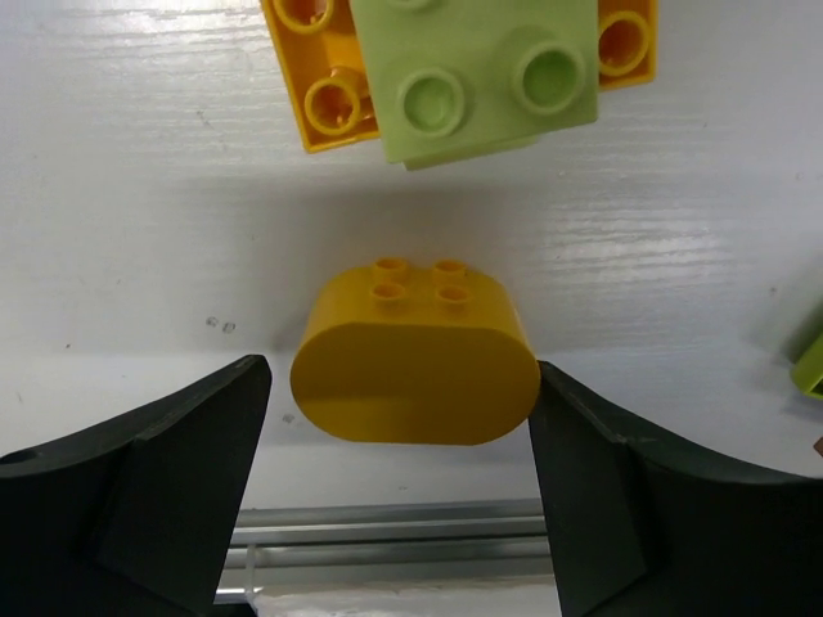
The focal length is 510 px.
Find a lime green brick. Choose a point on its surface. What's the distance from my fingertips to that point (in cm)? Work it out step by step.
Where the fingertips would meet: pixel (390, 369), depth ~ 14.9 cm
Lime green brick: pixel (472, 77), depth ~ 6.8 cm
Ahead = object depth - fingertip depth = 6.8 - 14.9 = -8.1 cm
Right of the fingertips ~ 1.4 cm
Down from the fingertips ~ -4.8 cm
Total distance = sqrt(ahead**2 + right**2 + down**2) = sqrt((-8.1)**2 + 1.4**2 + (-4.8)**2) = 9.5 cm
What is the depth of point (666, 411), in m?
0.172
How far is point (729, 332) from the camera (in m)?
0.156
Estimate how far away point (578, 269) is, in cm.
14.5
